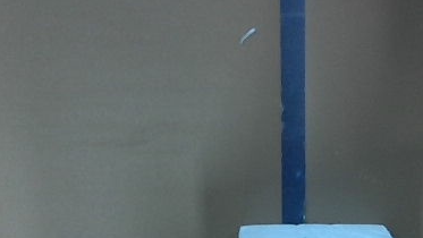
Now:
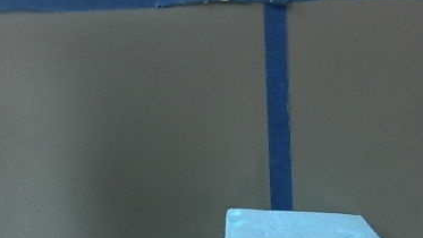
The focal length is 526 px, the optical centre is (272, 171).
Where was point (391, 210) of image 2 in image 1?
out of view
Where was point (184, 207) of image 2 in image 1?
out of view
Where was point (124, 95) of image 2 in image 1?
out of view
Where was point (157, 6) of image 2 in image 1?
out of view
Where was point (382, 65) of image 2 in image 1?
out of view
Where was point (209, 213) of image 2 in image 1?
out of view
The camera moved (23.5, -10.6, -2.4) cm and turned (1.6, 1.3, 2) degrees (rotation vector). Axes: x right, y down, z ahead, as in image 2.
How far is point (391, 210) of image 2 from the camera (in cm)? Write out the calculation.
Match in image 1: out of view, so can't triangulate
Depth by eye ≈ 24.1 cm
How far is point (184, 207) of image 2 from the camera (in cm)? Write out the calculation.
Match in image 1: out of view, so can't triangulate
Depth by eye ≈ 23.6 cm
